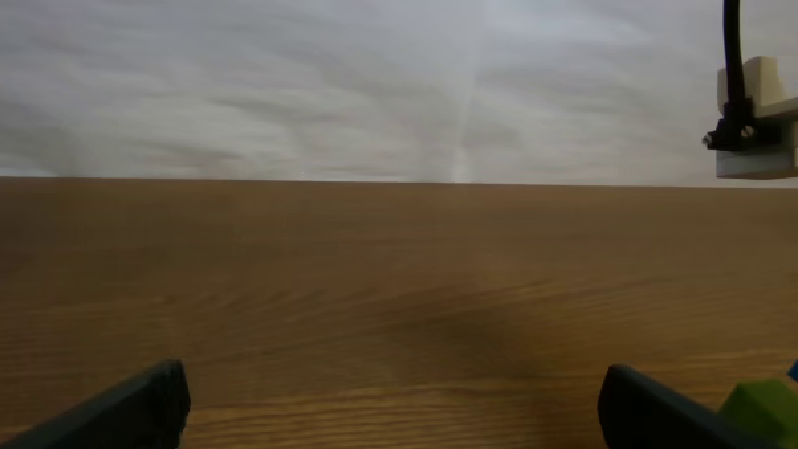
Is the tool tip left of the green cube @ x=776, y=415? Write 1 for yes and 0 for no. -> 1
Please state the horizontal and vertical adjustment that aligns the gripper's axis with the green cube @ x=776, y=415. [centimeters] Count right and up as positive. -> (19, -10)
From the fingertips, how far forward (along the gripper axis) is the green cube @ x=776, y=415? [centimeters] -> 9
